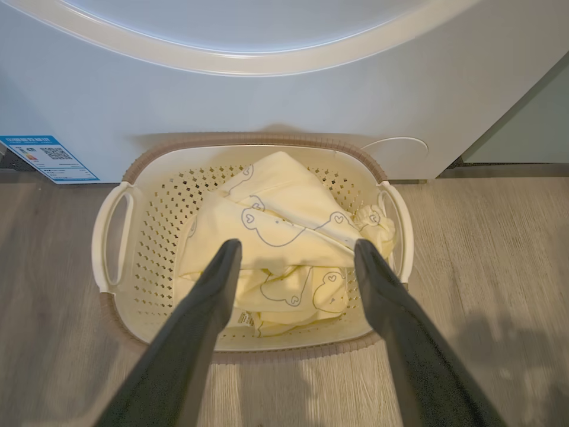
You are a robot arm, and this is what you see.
> Which is the far one, the point at 36,174 or the blue label sticker at pixel 48,156?
point at 36,174
> how far apart the point at 36,174 and the point at pixel 277,220
Answer in inches. Digits only.
18.0
> Depth of the point at 398,159 from the viewer? Answer in inches. Digits only.
16.1
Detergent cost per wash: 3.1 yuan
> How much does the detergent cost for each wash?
3.1 yuan
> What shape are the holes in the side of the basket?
Small and round
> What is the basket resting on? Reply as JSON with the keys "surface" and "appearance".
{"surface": "floor", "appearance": "grey-brown wood grain"}
> Range to the point at pixel 277,220? Answer in inches. Digits only.
12.0
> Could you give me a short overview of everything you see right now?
A cream laundry basket with a brown rim sits in front of a white appliance that has a large rounded door edge. Inside the basket is a crumpled pale yellow cloth printed with simple line drawings. My two dark gripper fingers reach in from the bottom of the view.
